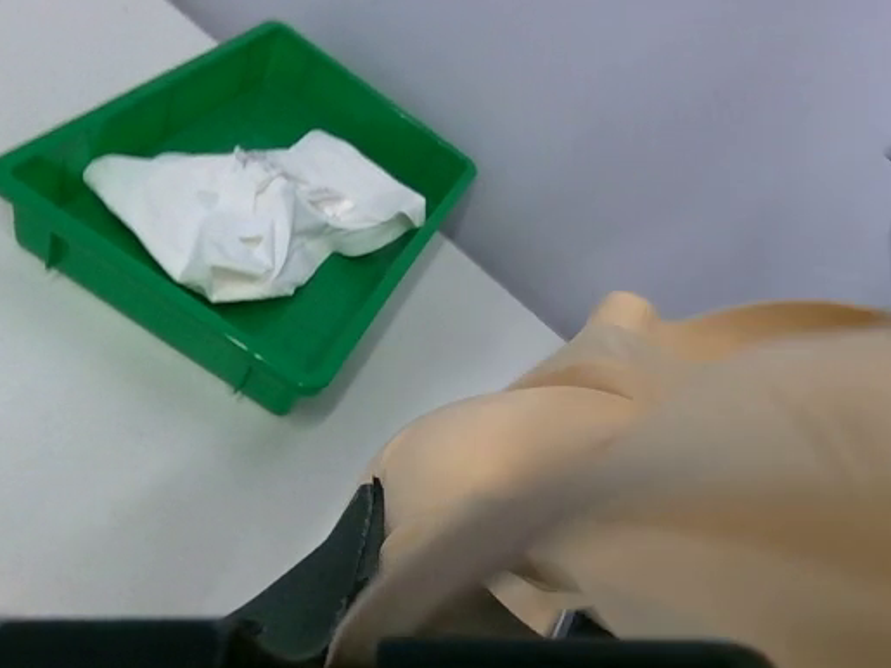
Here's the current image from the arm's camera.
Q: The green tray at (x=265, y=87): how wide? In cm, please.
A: The green tray at (x=265, y=87): about 24.6 cm.
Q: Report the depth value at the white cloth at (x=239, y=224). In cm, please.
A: Close to 52.3 cm.
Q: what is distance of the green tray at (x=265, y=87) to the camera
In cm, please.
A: 67.6 cm, roughly.
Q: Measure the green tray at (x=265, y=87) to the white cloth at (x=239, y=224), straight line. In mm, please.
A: Just about 239 mm.
